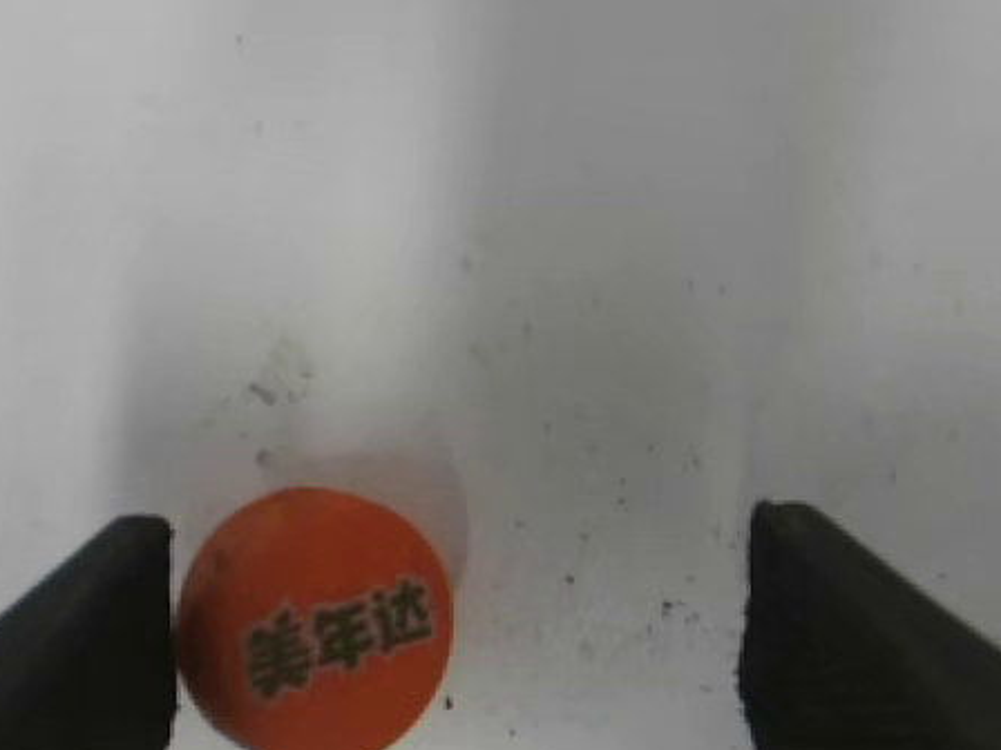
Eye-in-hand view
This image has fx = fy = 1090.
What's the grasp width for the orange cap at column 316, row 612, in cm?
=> The orange cap at column 316, row 612 has a width of 3.0 centimetres.
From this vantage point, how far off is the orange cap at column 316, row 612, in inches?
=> The z-distance from the camera to the orange cap at column 316, row 612 is 4.6 inches.
